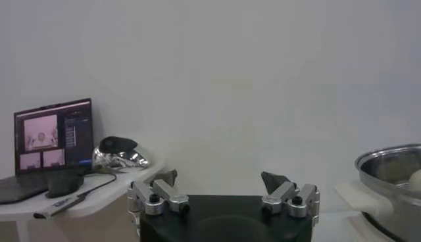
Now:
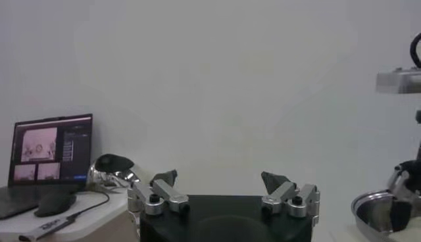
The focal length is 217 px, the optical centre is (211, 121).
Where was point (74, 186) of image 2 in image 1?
[80, 169]
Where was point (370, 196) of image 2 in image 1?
[373, 154]
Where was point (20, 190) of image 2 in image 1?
[28, 177]
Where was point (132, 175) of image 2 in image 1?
[137, 155]
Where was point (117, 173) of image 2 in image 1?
[122, 153]
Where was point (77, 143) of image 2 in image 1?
[78, 128]
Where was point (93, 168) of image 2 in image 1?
[97, 151]
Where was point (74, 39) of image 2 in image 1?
[64, 22]
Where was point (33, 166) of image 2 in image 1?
[38, 154]
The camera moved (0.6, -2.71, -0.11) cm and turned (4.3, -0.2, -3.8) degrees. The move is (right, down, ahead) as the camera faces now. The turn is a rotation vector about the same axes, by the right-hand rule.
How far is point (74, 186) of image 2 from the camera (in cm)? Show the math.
Same point in image 1: (80, 169)
Lens distortion: small
Corrected for the turn = (80, 169) rotated by (-4.3, 0.2, 3.8) degrees = (75, 177)
Parallax in y = 177 − 186 = -9 px, too small to triangulate
Depth ≈ 70.5 cm
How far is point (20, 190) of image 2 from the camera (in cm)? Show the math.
Same point in image 1: (28, 177)
Lens distortion: small
Corrected for the turn = (28, 177) rotated by (-4.3, 0.2, 3.8) degrees = (22, 182)
Parallax in y = 182 − 190 = -8 px, too small to triangulate
Depth ≈ 72.5 cm
